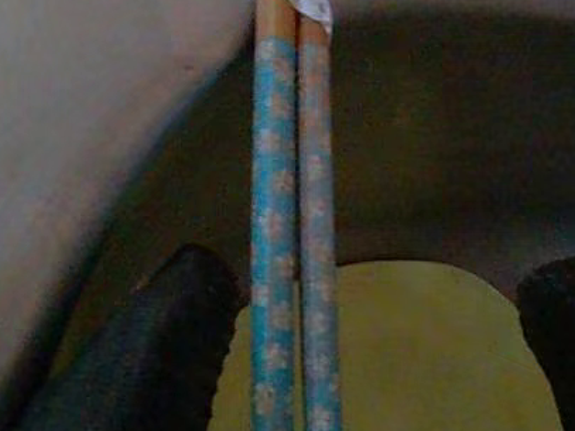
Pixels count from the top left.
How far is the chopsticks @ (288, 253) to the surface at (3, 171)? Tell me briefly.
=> The chopsticks @ (288, 253) and the surface at (3, 171) are 4.2cm apart.
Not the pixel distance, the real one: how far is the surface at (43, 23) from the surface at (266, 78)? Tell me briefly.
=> A straight line from the surface at (43, 23) to the surface at (266, 78) would be 3.6cm long.
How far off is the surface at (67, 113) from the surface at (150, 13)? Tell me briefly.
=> distance from the surface at (150, 13) to the surface at (67, 113) is roughly 2.5cm
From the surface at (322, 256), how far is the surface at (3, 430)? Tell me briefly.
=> The distance of the surface at (322, 256) from the surface at (3, 430) is about 5.0cm.
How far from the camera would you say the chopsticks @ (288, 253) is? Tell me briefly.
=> The chopsticks @ (288, 253) appears at a camera distance of 9.2cm.
